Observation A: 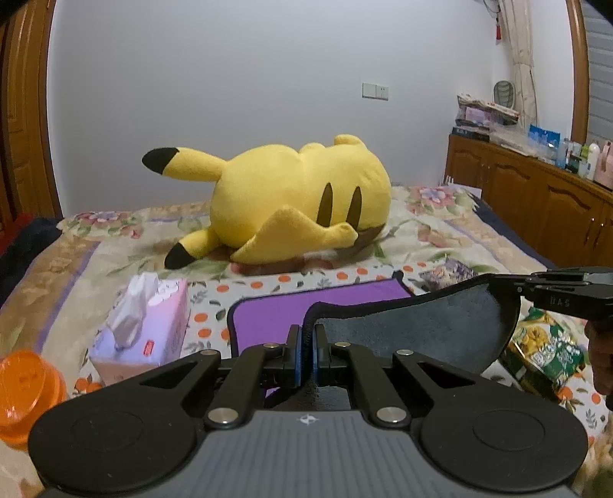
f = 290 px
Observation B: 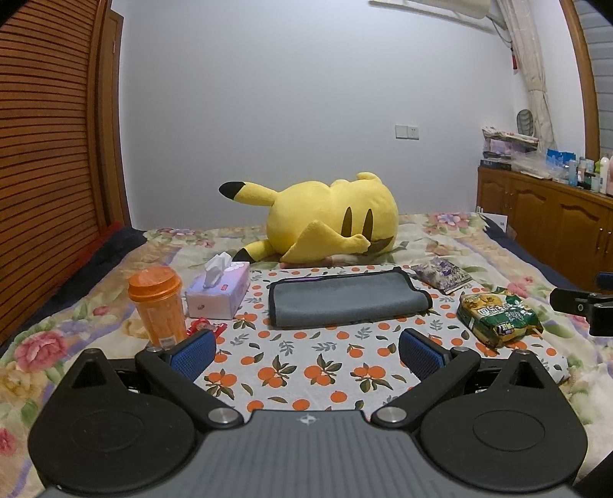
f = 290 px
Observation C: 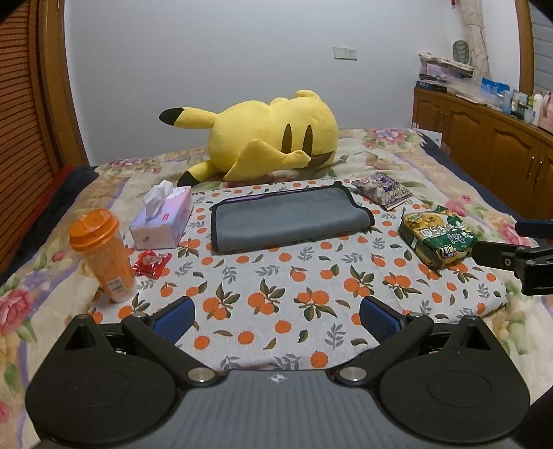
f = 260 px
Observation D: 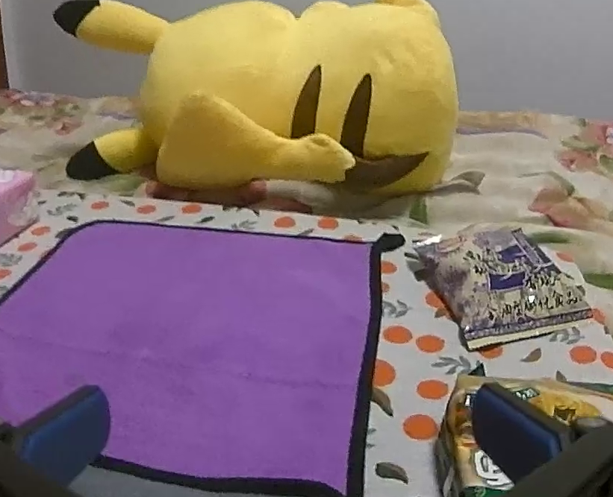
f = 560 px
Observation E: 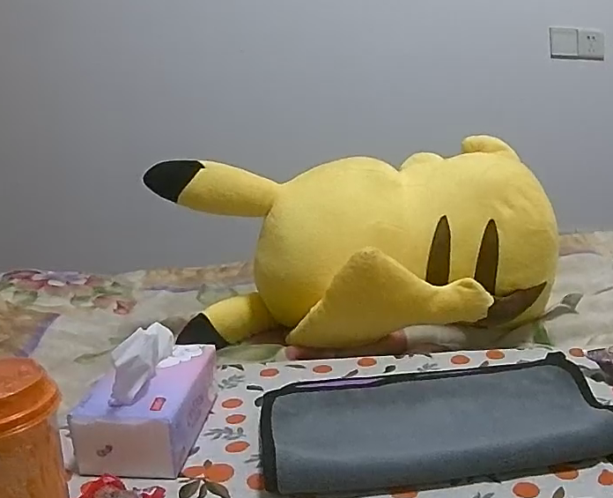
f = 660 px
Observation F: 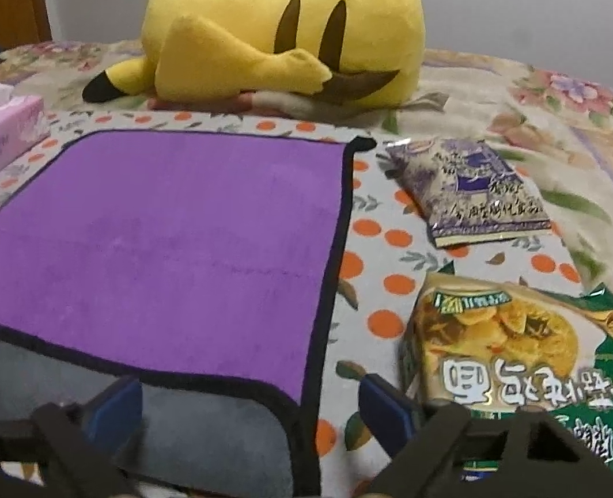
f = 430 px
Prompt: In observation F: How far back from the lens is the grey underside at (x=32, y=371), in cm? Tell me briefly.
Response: The camera is 17.6 cm from the grey underside at (x=32, y=371).

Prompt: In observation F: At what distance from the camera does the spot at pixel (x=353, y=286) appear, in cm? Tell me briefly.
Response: 26.1 cm from the camera.

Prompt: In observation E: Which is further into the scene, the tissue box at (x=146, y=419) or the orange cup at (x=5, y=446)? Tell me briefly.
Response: Probably the tissue box.

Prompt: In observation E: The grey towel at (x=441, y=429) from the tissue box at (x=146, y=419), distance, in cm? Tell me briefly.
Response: Just about 24.0 cm.

